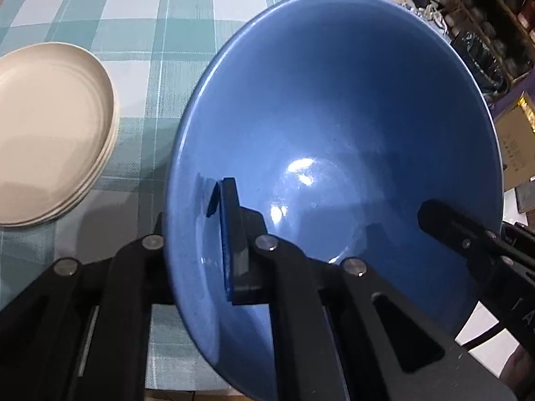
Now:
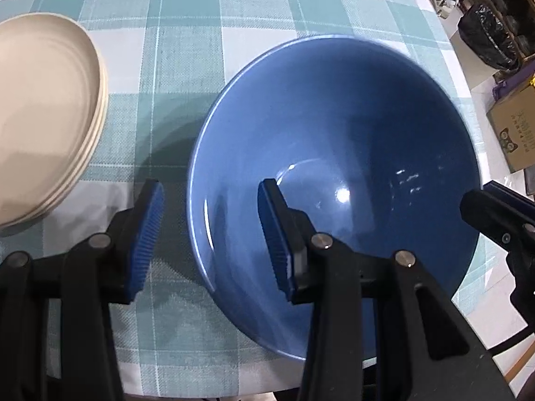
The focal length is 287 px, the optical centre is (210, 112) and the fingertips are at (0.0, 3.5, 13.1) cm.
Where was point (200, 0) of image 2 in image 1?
[198, 38]
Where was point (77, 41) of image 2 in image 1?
[91, 69]
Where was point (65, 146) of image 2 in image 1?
[80, 159]
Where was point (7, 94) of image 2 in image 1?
[26, 111]
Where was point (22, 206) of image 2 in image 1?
[38, 208]
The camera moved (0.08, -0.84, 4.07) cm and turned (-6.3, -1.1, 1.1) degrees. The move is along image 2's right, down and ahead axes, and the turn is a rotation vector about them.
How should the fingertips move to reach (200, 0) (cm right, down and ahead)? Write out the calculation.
Match in image 1: (198, 38)
Lens distortion: small
Corrected for the turn = (198, 38) rotated by (6.3, 1.1, -1.1) degrees = (201, 3)
Parallax in y = 3 − 0 = 3 px, too small to triangulate
Depth by eye ≈ 28.6 cm
Right of the camera ≈ -1.0 cm
Down from the camera ≈ -11.7 cm
Offset = (right, down, depth) − fingertips = (-1.0, -11.7, 28.6) − (0.0, 3.5, 13.1) = (-1.0, -15.2, 15.5) cm
Between the fingers? no
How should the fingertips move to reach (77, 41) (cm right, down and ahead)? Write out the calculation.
Match in image 1: (91, 69)
Lens distortion: too large to triangulate
Depth by eye ≈ 22.5 cm
Right of the camera ≈ -11.5 cm
Down from the camera ≈ -6.1 cm
Offset = (right, down, depth) − fingertips = (-11.5, -6.1, 22.5) − (0.0, 3.5, 13.1) = (-11.5, -9.6, 9.4) cm
Between the fingers? no
